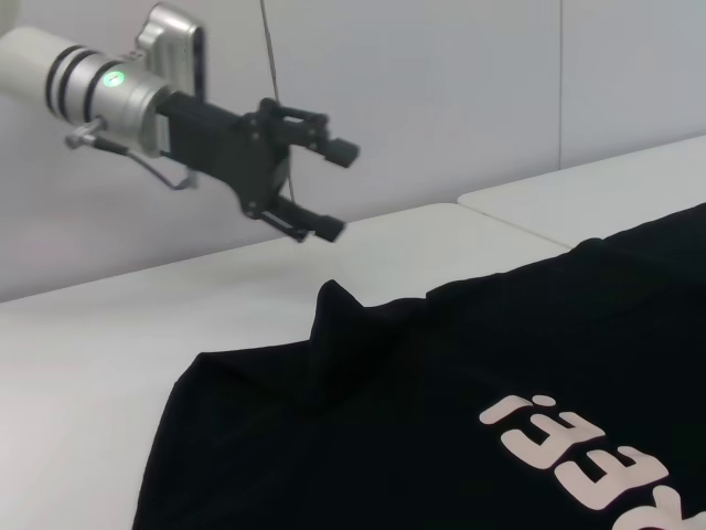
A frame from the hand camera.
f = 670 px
- Going by depth from the camera, is the spot at [597, 315] the nearer one relative to the spot at [146, 467]? Reply YES or NO.
- NO
- Given the spot at [466, 36] and the spot at [653, 379], return the one closer to the camera.
- the spot at [653, 379]
- Checking: how far is the spot at [439, 489] from my camera right now?
- roughly 357 mm
- camera to the spot at [78, 18] distance pls
- roughly 669 mm
- Are the camera and the spot at [511, 501] separated by more than 100 mm? Reply YES or NO.
- YES
- What's the as-the-crow-flies distance from the spot at [439, 489] to the spot at [653, 379]?
- roughly 170 mm
